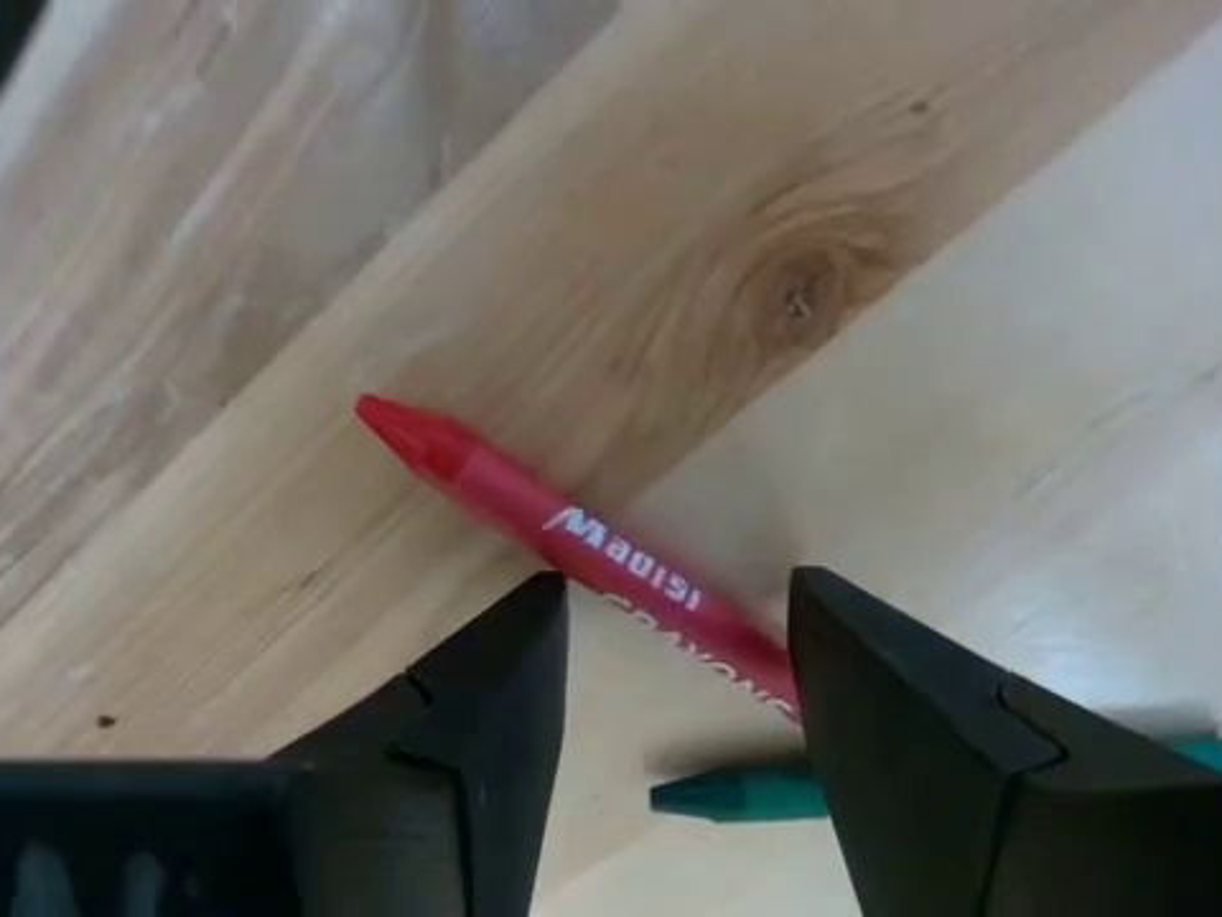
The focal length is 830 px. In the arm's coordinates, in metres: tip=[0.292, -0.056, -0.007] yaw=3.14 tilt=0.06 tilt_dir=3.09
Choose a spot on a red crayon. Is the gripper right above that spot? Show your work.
Red crayon: at (553, 528)
Going straight down, the gripper lands at: (685, 610)
Offset right in the picture ≈ -0.017 m
Offset up in the picture ≈ 0.013 m
Picture right, in the arm's axes = (cos(yaw), sin(yaw)) = (cos(3.14), sin(3.14)) = (-1.000, 0.002)
Picture up, in the arm's axes = (-sin(yaw), cos(yaw)) = (-0.002, -1.000)
Move = offset right * picture right + offset up * picture up = -0.017 * (-1.000, 0.002) + 0.013 * (-0.002, -1.000) = (0.017, -0.013) m
New position = tip + move = (0.292, -0.056) + (0.017, -0.013) = (0.309, -0.069) m
Length of the move = sqrt(0.017^2 + (-0.013)^2) = 0.021 m
Lined up (within 0.02 m)? 0.021 >= 0.02, so no
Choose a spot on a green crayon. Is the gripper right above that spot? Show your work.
Green crayon: at (744, 796)
Going straight down, the gripper lands at: (685, 610)
Offset right in the picture ≈ 0.009 m
Offset up in the picture ≈ -0.031 m
Picture right, in the arm's axes = (cos(yaw), sin(yaw)) = (cos(3.14), sin(3.14)) = (-1.000, 0.002)
Picture up, in the arm's axes = (-sin(yaw), cos(yaw)) = (-0.002, -1.000)
Move = offset right * picture right + offset up * picture up = 0.009 * (-1.000, 0.002) + (-0.031) * (-0.002, -1.000) = (-0.009, 0.031) m
New position = tip + move = (0.292, -0.056) + (-0.009, 0.031) = (0.283, -0.025) m
Length of the move = sqrt((-0.009)^2 + 0.031^2) = 0.032 m
Lined up (within 0.02 m)? 0.032 >= 0.02, so no
